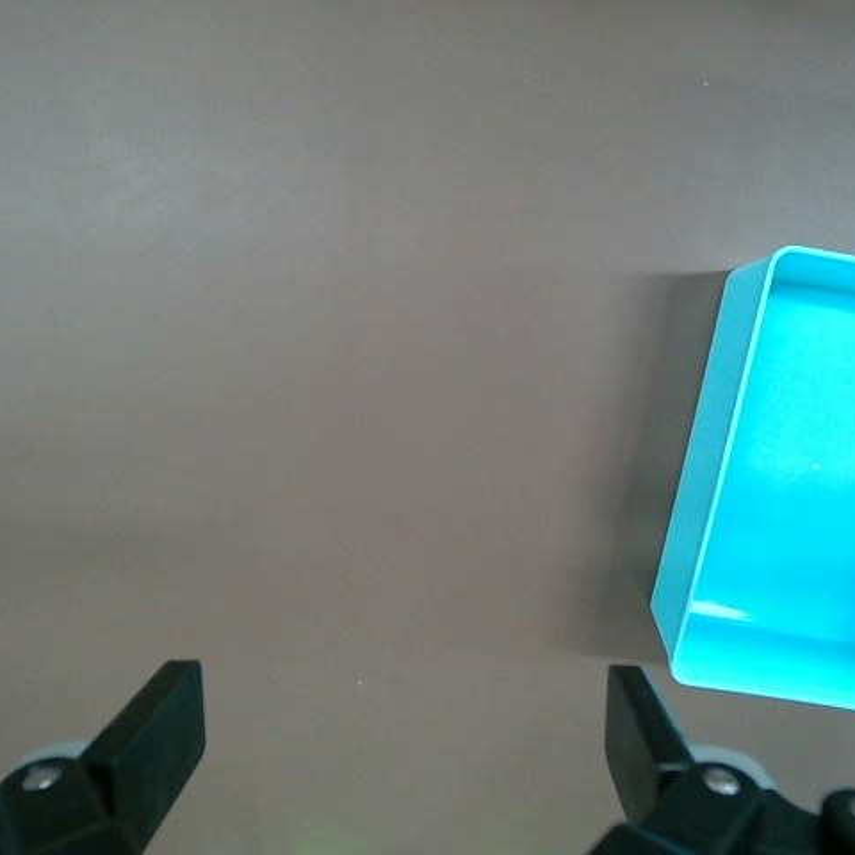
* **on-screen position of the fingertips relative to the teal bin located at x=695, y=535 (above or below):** below
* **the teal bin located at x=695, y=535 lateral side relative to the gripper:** right
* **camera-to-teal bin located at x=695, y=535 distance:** 49.9 centimetres
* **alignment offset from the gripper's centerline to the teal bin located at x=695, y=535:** right 18.7 centimetres, then down 5.5 centimetres
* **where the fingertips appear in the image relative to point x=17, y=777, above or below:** above
